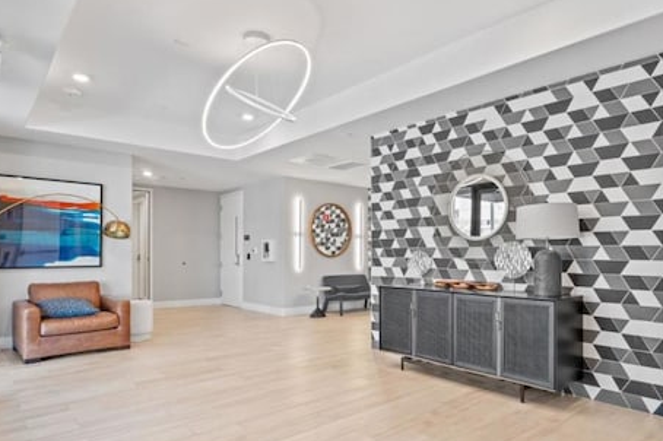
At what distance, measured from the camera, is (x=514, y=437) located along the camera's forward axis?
8.55 ft

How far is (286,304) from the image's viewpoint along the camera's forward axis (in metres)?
7.87

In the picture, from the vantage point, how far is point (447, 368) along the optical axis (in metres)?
4.16

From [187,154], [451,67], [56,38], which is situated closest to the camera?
[56,38]

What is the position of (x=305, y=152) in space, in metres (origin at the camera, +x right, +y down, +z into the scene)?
(-0.34, -0.90, 6.24)

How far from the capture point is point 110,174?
242 inches

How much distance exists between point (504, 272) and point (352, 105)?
2.20 m

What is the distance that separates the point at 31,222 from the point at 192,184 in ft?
11.5

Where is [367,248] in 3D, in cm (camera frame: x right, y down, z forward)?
(73, 59, 916)

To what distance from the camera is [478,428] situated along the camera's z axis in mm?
2746

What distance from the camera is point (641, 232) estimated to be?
3119 millimetres

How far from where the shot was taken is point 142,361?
177 inches

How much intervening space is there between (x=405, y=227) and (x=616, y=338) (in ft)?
7.25

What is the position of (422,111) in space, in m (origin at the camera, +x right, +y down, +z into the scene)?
(0.87, -1.01, 4.39)

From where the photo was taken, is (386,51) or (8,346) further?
(8,346)

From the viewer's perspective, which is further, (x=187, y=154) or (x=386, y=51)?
(x=187, y=154)

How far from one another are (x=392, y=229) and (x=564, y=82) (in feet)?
6.98

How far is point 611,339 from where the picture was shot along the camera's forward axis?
321 centimetres

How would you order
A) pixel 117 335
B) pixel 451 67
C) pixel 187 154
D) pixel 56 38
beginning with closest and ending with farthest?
pixel 56 38 < pixel 451 67 < pixel 117 335 < pixel 187 154

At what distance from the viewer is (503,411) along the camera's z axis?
3052 mm

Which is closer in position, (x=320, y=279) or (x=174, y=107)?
(x=174, y=107)

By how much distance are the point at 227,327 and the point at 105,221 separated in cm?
216

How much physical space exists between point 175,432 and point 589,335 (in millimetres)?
2973
